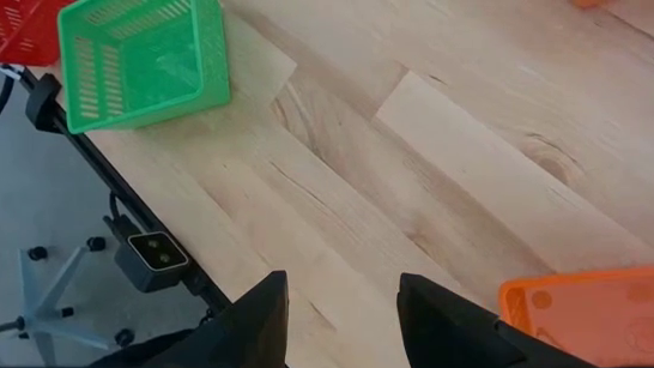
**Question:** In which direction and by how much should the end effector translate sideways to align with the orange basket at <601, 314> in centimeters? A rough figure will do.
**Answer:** Right by 17 cm

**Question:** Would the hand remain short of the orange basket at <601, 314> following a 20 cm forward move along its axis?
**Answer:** No

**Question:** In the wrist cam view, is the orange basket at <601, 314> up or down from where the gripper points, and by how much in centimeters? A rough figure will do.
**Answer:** Down by 8 cm

